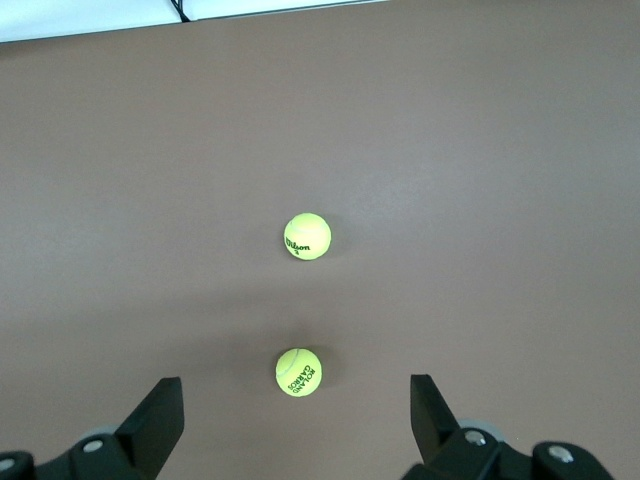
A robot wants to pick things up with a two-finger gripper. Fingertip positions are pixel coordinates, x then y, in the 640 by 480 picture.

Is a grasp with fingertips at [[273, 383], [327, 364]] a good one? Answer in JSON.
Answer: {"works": true}

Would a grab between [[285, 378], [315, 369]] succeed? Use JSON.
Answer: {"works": false, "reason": "too_narrow"}

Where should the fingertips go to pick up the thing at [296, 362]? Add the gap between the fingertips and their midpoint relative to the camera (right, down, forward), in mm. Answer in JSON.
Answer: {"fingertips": [[270, 364], [328, 376]], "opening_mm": 87, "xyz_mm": [-34, 190, 568]}

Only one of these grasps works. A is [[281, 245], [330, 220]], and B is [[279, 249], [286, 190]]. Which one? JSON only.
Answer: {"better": "A", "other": "slips"}

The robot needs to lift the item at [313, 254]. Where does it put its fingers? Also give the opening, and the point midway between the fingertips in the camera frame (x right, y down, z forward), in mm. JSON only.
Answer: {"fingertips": [[308, 207], [308, 266]], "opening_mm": 86, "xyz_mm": [-21, -7, 567]}

